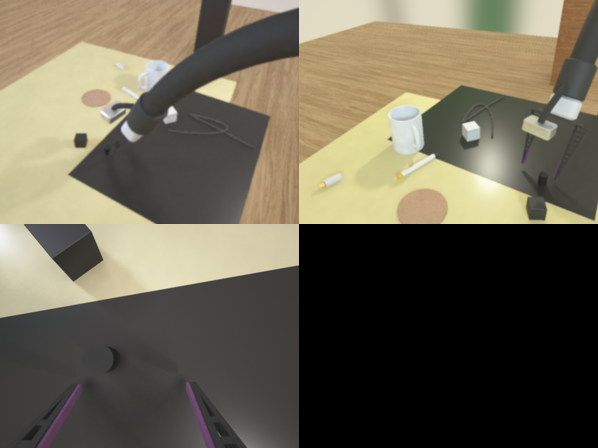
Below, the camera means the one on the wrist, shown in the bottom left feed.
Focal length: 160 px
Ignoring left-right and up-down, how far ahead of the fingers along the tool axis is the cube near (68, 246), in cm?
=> Still 2.4 centimetres.
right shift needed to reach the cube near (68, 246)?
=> No.
